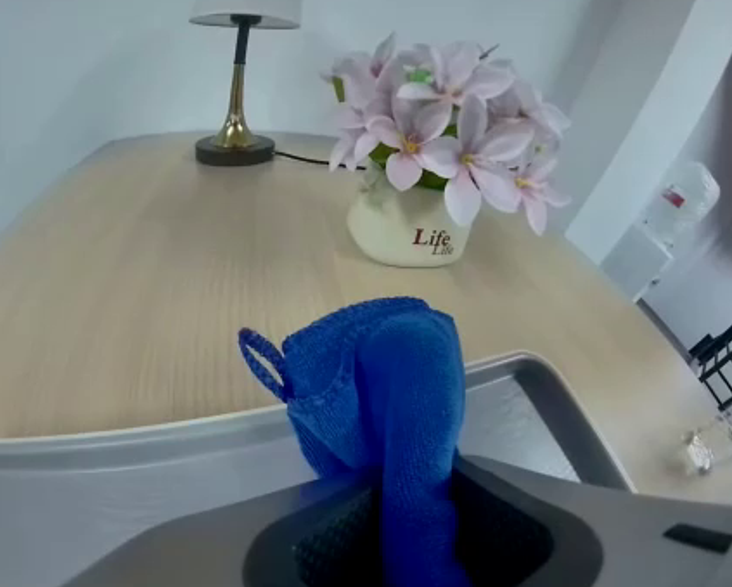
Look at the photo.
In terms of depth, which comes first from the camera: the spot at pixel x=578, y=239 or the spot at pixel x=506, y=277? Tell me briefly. That would be the spot at pixel x=506, y=277.
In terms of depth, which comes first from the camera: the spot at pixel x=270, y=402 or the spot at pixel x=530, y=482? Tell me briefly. That would be the spot at pixel x=530, y=482.
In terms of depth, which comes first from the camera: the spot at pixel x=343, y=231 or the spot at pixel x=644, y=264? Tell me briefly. That would be the spot at pixel x=343, y=231.
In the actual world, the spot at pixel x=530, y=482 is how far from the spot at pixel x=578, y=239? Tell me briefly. They're about 45.9 inches apart.
